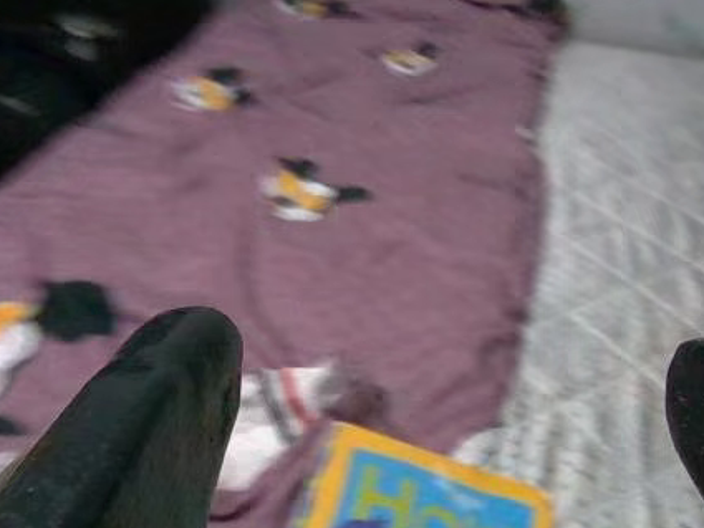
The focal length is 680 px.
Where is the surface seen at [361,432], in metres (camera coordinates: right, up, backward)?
(0.007, -0.123, -0.485)

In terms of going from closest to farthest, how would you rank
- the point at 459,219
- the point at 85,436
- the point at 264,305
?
the point at 85,436
the point at 264,305
the point at 459,219

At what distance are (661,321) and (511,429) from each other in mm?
234

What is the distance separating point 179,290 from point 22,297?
0.145m

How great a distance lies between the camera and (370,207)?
81.4cm

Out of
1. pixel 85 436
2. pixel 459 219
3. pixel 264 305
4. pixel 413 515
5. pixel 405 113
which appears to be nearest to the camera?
pixel 85 436

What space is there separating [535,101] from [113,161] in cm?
63.9

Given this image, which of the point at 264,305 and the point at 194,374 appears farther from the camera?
the point at 264,305

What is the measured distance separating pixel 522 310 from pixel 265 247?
28.0cm

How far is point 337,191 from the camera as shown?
2.768ft

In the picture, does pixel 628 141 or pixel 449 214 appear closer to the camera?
pixel 449 214

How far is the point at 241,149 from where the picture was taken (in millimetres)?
921

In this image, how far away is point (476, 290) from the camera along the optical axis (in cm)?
67.0

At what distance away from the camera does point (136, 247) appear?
737 mm

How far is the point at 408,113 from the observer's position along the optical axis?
3.360ft

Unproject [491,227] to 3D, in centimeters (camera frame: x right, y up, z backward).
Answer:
(16.2, 4.2, -77.5)

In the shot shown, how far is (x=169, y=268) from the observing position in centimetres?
70.5

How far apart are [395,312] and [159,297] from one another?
0.742 feet

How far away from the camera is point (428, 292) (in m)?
0.673

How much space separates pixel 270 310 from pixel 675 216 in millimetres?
548

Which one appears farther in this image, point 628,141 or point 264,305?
point 628,141

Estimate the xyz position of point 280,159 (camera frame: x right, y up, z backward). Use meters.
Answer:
(-0.091, 0.135, -0.904)

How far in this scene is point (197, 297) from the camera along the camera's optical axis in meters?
0.663
